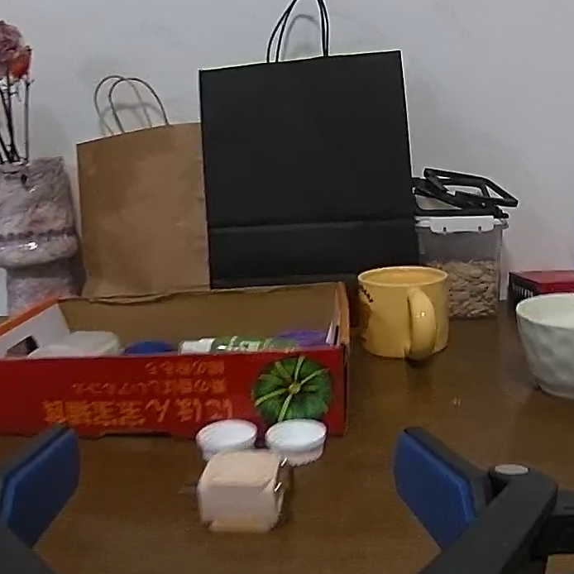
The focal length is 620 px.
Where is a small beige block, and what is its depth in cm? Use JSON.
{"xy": [239, 490], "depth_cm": 33.5}
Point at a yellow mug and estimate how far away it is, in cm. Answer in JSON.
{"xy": [404, 300], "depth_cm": 58.6}
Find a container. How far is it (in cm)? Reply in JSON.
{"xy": [465, 248], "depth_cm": 70.2}
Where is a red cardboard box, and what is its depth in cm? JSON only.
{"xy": [111, 394], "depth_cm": 46.1}
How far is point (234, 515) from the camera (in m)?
0.337
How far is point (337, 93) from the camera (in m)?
0.693
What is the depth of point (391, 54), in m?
0.667
